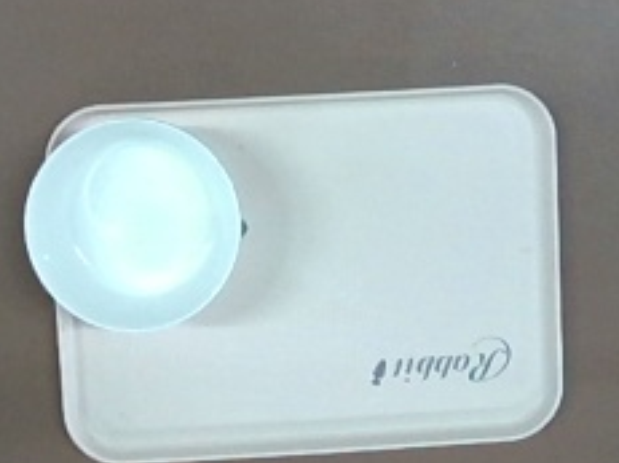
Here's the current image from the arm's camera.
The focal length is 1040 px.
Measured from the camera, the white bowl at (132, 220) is 60.5 cm away.
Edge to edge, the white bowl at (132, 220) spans 11.9 cm.
